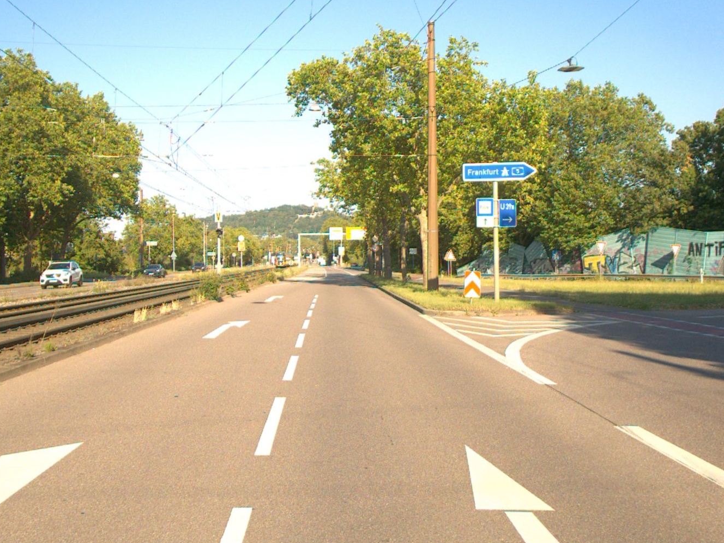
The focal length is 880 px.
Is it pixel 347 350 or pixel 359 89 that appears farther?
pixel 359 89

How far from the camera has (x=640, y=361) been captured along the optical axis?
14950mm

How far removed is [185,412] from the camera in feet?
30.0

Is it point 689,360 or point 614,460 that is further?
point 689,360

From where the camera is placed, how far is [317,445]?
757 centimetres

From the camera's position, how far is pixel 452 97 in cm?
4468

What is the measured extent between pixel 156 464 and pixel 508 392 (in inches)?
213

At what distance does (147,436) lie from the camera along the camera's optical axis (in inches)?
308

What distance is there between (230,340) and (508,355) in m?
5.57

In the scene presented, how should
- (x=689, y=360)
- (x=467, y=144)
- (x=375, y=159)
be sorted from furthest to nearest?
1. (x=375, y=159)
2. (x=467, y=144)
3. (x=689, y=360)

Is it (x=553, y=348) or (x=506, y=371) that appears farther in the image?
(x=553, y=348)

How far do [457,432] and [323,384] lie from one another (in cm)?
337

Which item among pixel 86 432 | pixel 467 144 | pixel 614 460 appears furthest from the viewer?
pixel 467 144

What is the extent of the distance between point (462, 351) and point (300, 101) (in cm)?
3449

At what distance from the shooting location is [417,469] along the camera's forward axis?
6772 mm

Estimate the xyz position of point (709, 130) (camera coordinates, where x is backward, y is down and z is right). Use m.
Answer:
(-79.16, -12.12, 31.23)

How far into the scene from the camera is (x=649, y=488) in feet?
20.4

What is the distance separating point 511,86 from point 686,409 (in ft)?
109

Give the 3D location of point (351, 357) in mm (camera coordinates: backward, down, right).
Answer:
(-14488, 1357, -166)

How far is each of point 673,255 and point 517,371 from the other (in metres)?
64.8

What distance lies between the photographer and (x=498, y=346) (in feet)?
55.4

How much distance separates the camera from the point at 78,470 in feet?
21.7

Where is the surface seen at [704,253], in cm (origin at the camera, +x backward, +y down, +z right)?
(-7196, -143, 2797)
